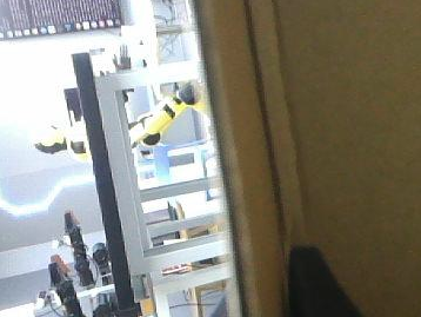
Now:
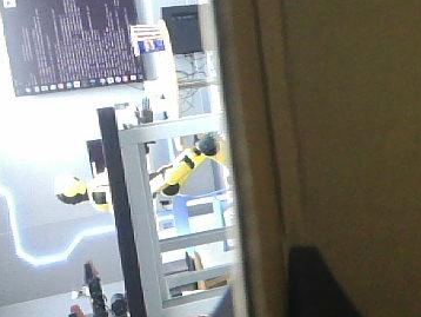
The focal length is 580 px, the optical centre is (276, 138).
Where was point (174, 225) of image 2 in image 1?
[155, 175]
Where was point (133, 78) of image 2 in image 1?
[110, 23]
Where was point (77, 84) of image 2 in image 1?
[51, 29]
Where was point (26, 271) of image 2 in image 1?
[6, 221]
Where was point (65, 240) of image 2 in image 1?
[44, 190]
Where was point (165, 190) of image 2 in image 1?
[145, 140]
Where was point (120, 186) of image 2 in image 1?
[98, 135]
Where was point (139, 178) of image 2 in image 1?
[118, 127]
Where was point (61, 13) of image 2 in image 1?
out of view
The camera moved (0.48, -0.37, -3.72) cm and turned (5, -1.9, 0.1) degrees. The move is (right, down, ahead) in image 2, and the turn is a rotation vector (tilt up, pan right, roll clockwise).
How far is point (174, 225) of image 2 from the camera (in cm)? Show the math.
In image 1: (155, 175)
Lens distortion: small
Without the rotation = (155, 175) rotated by (-5, 1.9, -0.1) degrees = (174, 226)
Shift in y = 226 − 225 = 1 px, too small to triangulate
Estimated depth ≈ 341.2 cm
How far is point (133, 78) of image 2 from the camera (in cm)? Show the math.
In image 1: (110, 23)
Lens distortion: small
Without the rotation = (110, 23) rotated by (-5, 1.9, -0.1) degrees = (133, 76)
Shift in y = 76 − 78 = -2 px, too small to triangulate
Estimated depth ≈ 444.3 cm
